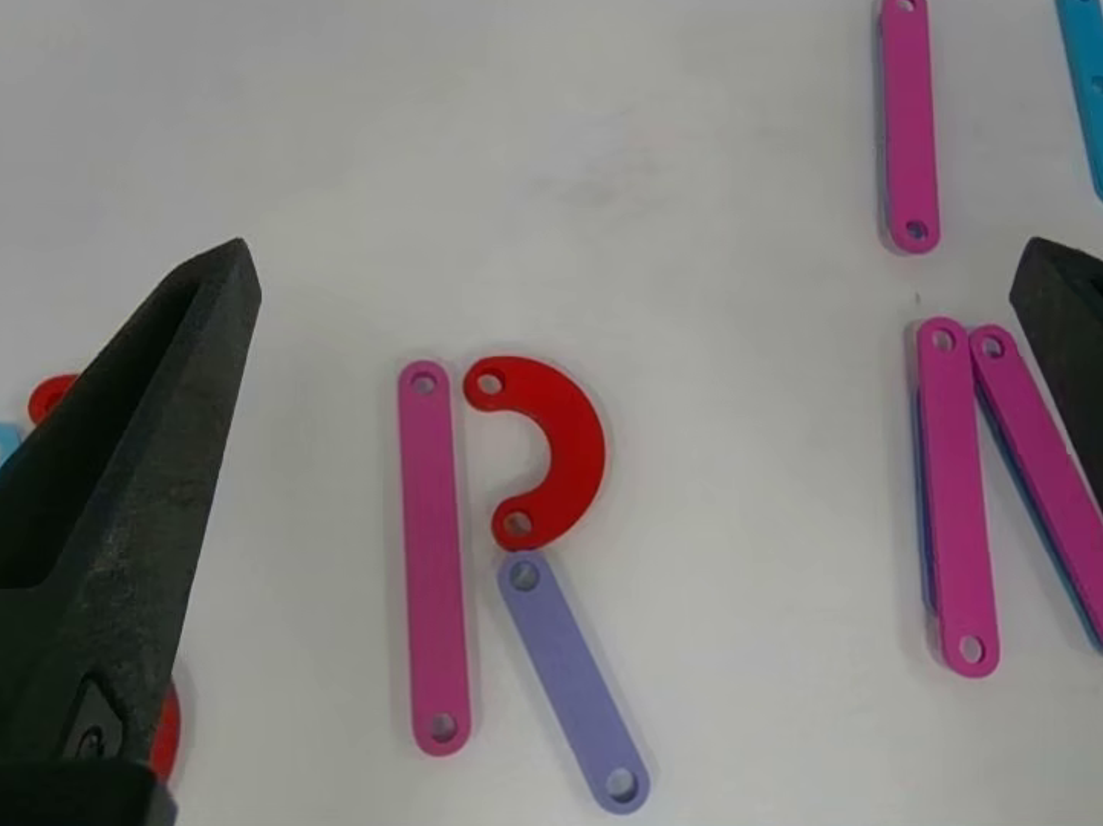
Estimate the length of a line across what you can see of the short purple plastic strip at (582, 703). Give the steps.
Real span ≈ 8.8 cm
Endpoints: (513, 554), (632, 811)
Span in pixels = √((632 − 513)² + (811 − 554)²) = 283 px
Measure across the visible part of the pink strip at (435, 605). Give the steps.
Real span ≈ 12.9 cm
Endpoints: (424, 361), (443, 755)
Span in pixels = √((443 − 424)² + (755 − 361)²) = 394 px
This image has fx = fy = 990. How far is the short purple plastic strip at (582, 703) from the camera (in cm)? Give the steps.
Depth = focal length × real span ÷ span in pixels = 990 × 8.8 ÷ 283 = 30.8 cm
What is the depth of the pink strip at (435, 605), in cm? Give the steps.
Depth = focal length × real span ÷ span in pixels = 990 × 12.9 ÷ 394 = 32.4 cm
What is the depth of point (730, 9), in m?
0.44
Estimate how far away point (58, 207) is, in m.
0.36
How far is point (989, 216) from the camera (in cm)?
41.6
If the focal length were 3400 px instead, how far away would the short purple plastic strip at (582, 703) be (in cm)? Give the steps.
Depth = focal length × real span ÷ span in pixels = 3400 × 8.8 ÷ 283 = 105.7 cm
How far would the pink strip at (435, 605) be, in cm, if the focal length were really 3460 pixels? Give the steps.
Depth = focal length × real span ÷ span in pixels = 3460 × 12.9 ÷ 394 = 113.3 cm
